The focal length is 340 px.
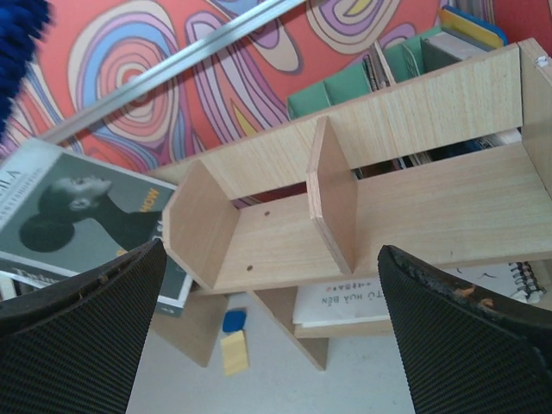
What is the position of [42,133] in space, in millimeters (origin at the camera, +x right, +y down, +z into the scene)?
(-504, -168, 734)

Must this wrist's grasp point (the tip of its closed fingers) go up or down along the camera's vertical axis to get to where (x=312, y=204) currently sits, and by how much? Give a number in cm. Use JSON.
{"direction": "up", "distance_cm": 2.3}

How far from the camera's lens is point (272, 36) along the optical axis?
64.7cm

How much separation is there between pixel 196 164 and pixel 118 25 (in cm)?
38.7

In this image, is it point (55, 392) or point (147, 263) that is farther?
point (147, 263)

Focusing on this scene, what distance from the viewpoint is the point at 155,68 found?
63.2 centimetres

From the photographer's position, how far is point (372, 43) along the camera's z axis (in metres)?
0.627

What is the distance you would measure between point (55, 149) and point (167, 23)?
13.06 inches

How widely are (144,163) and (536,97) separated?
0.758 metres

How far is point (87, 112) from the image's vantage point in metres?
0.683

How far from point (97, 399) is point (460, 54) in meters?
0.578

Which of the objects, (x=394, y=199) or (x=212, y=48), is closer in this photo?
(x=394, y=199)

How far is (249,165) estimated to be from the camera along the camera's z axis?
0.452 m

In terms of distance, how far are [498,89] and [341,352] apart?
43.5cm

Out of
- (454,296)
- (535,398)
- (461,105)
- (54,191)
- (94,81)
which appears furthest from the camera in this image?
(94,81)

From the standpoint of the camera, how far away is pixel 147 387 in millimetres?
700

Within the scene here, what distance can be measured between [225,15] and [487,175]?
526 mm

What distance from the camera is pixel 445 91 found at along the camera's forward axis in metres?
0.331

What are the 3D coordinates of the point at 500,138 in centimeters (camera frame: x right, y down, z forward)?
(28.0, -9.0, 42.1)

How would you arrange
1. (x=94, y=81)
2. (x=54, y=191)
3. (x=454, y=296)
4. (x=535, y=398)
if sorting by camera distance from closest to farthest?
(x=535, y=398) < (x=454, y=296) < (x=54, y=191) < (x=94, y=81)

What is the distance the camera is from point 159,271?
143 millimetres

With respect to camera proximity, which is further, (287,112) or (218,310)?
(218,310)

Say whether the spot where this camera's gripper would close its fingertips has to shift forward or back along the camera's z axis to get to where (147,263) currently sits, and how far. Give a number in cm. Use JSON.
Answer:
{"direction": "back", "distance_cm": 2.1}

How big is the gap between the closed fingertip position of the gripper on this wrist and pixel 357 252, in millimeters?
235

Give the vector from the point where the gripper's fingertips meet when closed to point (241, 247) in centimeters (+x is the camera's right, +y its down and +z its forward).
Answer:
(-4.5, 3.2, 31.8)

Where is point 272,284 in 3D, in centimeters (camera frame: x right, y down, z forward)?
(-0.2, 8.5, 39.6)

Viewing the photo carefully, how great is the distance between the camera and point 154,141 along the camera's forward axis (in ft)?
2.577
